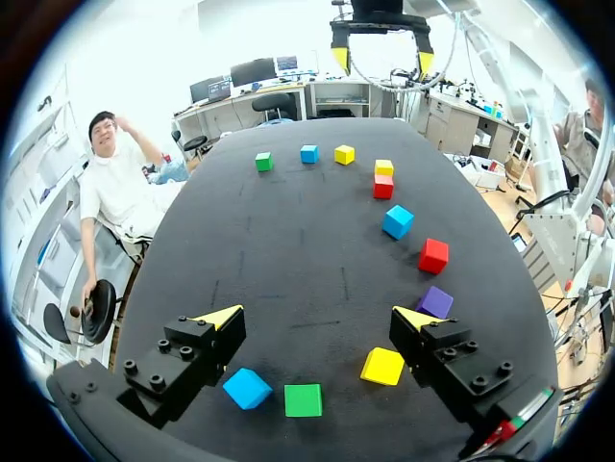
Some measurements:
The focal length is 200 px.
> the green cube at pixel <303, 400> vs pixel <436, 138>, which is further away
Pixel <436, 138>.
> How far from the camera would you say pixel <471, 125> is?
About 1299 millimeters.
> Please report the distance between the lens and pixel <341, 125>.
About 579 millimeters.
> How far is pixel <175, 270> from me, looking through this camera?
About 253 millimeters.
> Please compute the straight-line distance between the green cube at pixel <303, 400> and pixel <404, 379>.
About 101 millimeters.
